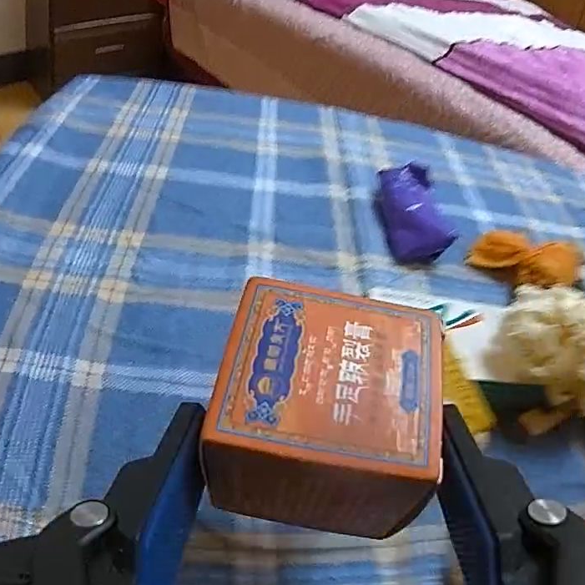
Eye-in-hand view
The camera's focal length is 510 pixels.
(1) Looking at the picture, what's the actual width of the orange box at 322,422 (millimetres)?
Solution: 46 millimetres
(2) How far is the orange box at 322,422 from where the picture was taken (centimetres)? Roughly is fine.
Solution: 10 centimetres
